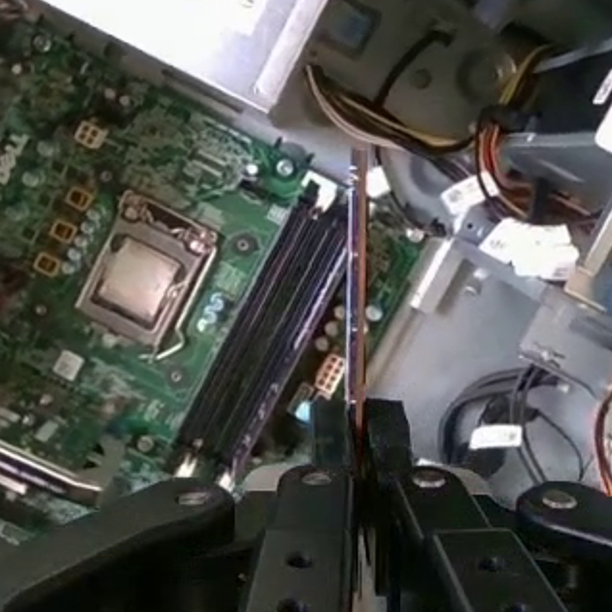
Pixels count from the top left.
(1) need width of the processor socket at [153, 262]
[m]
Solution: roughly 0.051 metres
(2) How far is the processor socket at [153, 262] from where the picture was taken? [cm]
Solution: roughly 37.4 centimetres
